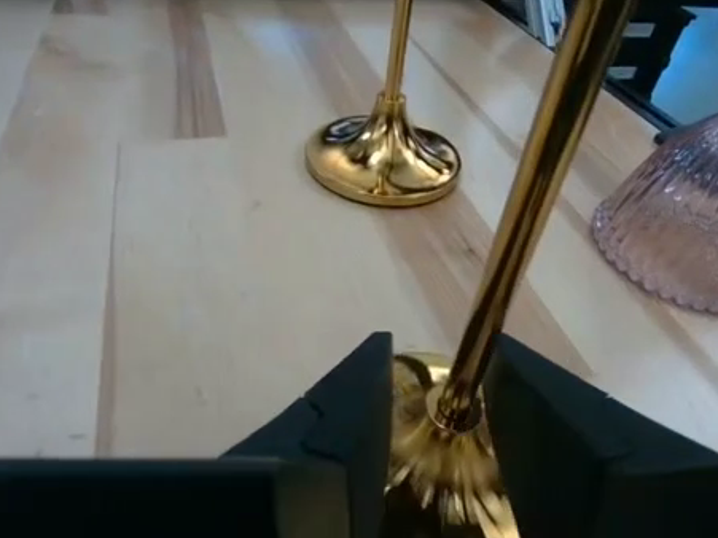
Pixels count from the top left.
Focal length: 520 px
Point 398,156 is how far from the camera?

21.5 centimeters

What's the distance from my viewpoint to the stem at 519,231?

7.0 centimeters

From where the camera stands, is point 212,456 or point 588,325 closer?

Point 212,456

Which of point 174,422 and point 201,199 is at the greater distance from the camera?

Point 201,199

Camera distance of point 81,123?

24.0 centimeters

